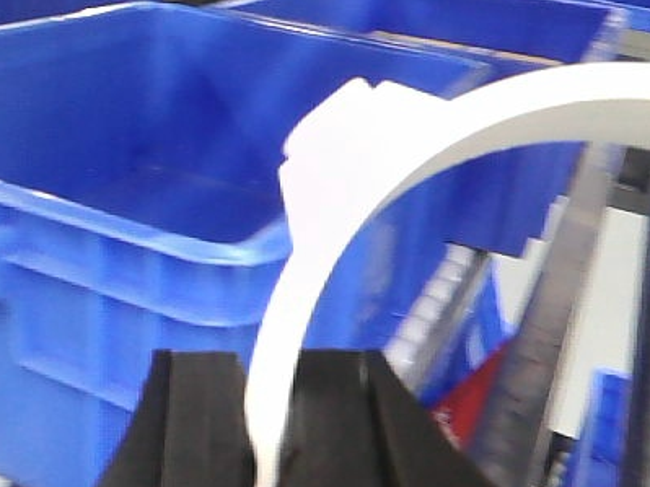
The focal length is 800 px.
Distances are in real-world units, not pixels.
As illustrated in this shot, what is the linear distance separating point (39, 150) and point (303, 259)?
0.569 m

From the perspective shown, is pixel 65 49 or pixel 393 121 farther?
pixel 65 49

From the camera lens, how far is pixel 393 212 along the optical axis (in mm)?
500

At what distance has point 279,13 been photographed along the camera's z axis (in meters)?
0.872

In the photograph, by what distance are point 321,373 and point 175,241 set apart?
20.2cm

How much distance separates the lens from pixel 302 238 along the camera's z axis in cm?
10.4

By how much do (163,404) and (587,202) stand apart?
2.457 feet

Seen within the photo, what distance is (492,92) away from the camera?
0.361 feet

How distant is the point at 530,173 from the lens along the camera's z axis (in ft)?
2.251

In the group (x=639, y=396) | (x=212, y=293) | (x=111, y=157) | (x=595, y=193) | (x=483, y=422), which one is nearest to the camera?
(x=212, y=293)

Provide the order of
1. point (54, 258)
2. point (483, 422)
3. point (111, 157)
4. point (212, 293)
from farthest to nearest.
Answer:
1. point (111, 157)
2. point (483, 422)
3. point (54, 258)
4. point (212, 293)

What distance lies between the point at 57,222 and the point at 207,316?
0.072 m

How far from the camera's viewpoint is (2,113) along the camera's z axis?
57.1 cm

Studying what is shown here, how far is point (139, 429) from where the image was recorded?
0.096 meters

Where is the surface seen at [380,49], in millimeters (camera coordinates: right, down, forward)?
(45, -157, 651)

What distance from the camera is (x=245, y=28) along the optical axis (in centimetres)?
69.1

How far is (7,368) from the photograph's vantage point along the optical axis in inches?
14.60

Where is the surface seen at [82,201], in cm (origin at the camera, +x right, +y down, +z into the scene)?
(-21.0, -3.7, 68.9)

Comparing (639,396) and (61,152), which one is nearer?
(639,396)

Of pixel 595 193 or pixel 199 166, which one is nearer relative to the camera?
pixel 199 166

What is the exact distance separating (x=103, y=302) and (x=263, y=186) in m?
0.421

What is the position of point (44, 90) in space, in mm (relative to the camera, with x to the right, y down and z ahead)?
(-216, -118, 607)
